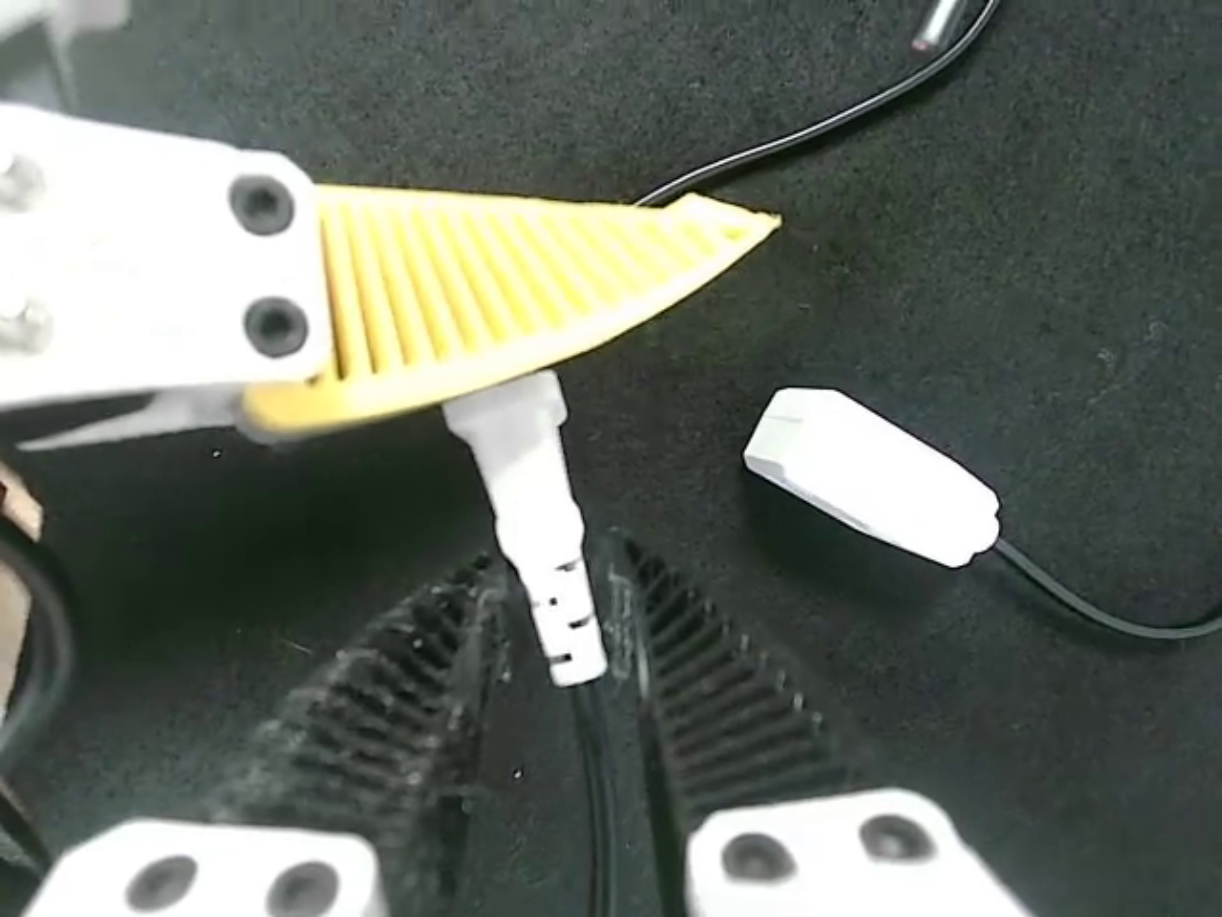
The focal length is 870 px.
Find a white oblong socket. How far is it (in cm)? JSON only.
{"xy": [869, 480], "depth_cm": 17.6}
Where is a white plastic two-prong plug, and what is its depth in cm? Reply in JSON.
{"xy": [531, 480], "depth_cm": 11.3}
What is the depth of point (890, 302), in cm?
20.5
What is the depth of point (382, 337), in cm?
8.3
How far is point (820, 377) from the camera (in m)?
0.20
